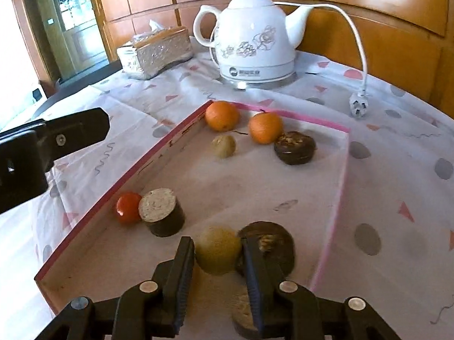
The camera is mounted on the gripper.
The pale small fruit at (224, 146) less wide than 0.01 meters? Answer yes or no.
no
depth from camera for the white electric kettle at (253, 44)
32.0 centimeters
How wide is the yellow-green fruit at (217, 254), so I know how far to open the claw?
2.2 centimeters
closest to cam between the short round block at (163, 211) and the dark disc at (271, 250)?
the dark disc
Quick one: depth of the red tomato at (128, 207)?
19.2 centimeters
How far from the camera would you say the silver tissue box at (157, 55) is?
49.2 centimeters
